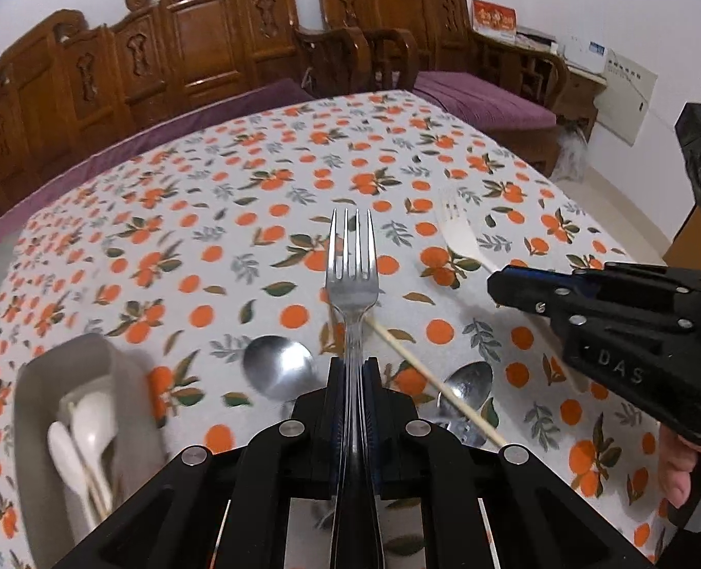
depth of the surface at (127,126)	83 centimeters
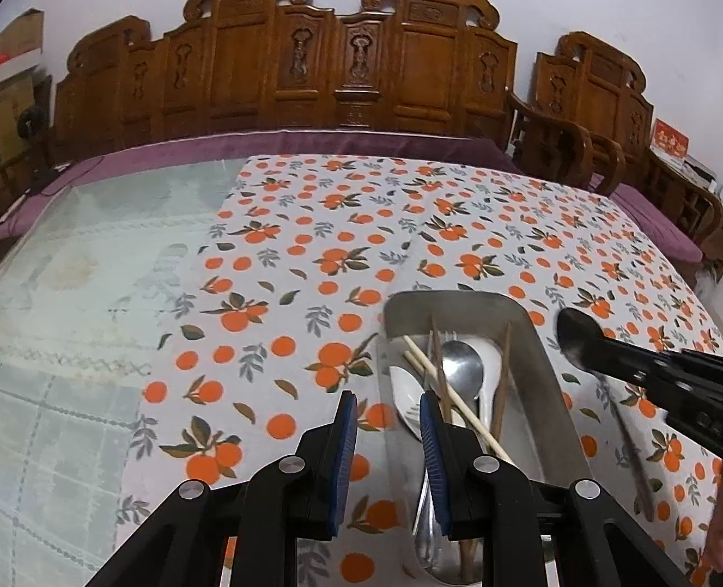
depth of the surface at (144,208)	47 centimeters
